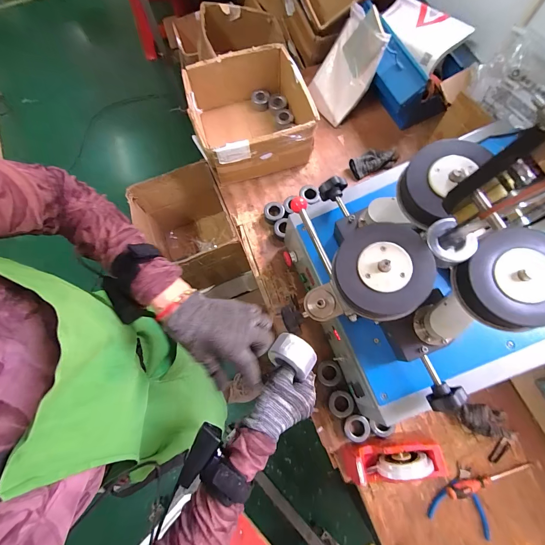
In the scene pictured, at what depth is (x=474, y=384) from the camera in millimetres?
548

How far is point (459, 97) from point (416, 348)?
696mm

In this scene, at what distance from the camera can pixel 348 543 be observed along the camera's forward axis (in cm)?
113.0

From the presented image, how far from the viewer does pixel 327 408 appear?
725 mm

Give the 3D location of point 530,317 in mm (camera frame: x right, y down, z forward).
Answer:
(326, 57, 362)

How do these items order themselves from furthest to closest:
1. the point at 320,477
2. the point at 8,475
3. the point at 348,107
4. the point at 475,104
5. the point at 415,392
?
the point at 320,477 > the point at 348,107 > the point at 475,104 > the point at 415,392 > the point at 8,475

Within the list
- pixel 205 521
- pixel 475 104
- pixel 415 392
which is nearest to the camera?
pixel 205 521

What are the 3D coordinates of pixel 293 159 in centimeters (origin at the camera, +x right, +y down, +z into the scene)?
(6.7, -35.4, 90.1)

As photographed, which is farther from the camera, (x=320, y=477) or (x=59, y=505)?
(x=320, y=477)

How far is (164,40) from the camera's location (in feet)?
5.527

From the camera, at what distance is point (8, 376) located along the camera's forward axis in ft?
0.741

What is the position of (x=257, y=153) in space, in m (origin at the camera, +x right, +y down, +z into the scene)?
(-0.041, -0.335, 0.807)

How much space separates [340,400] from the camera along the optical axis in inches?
27.65

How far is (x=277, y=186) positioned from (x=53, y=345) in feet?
2.567

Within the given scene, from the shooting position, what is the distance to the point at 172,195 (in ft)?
3.361

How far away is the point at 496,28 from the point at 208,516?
1236mm

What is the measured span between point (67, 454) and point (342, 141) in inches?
40.73

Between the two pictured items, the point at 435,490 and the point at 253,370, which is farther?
the point at 435,490

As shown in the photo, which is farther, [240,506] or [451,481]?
[451,481]

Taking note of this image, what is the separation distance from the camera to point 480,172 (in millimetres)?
307

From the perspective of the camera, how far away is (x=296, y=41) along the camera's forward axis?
1.060 m

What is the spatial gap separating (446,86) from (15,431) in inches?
42.53

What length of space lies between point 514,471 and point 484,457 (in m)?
0.067
